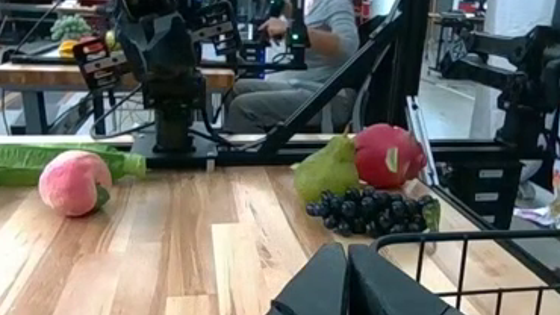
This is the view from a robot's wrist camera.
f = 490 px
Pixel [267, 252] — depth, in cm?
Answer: 50.6
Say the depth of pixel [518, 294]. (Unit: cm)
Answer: 43.8
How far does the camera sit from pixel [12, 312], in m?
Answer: 0.400
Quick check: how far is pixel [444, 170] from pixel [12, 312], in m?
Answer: 0.650
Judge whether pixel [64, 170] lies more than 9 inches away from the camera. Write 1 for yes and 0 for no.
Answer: 1
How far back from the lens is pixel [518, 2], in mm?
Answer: 2831
